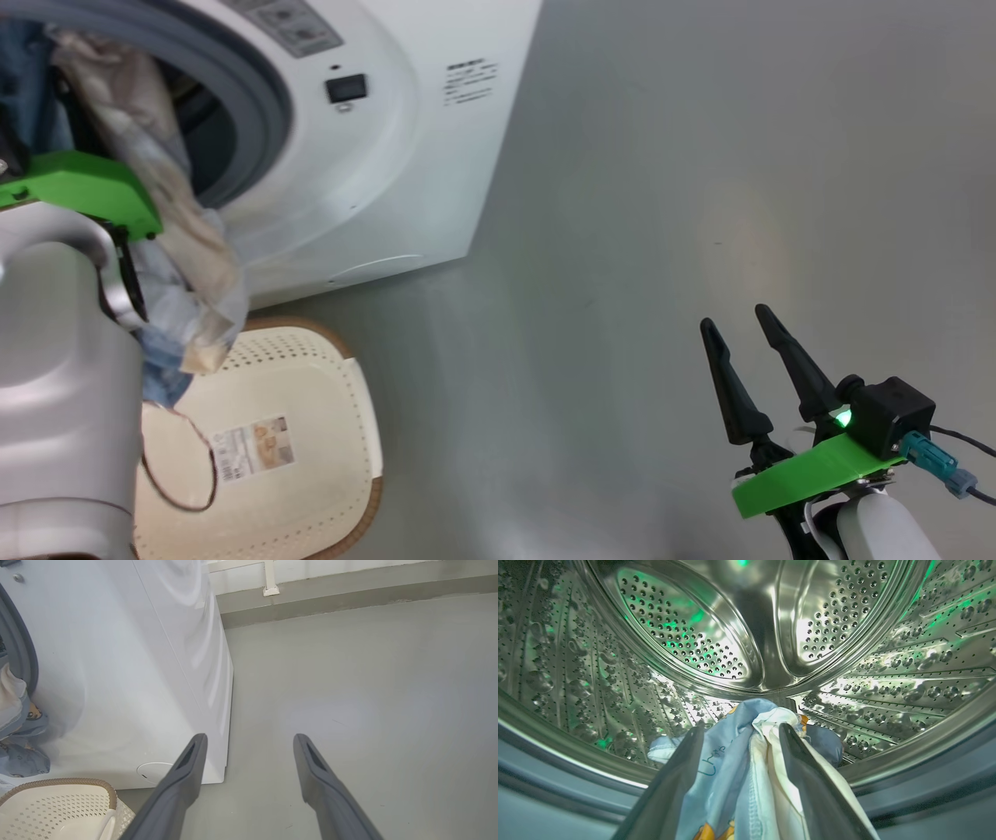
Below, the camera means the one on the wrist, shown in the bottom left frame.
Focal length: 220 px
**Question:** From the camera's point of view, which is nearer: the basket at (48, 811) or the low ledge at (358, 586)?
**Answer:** the basket

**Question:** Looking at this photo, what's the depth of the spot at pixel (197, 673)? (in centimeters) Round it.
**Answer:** Approximately 37 centimeters.

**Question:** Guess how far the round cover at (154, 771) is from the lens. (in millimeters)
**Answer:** 401 millimeters or so.

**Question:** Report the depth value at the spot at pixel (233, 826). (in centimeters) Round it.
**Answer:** 40 centimeters, roughly.

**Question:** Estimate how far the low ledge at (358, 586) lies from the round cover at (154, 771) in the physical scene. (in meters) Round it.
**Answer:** My estimate is 1.05 meters.

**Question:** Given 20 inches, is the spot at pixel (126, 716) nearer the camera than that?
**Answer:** yes

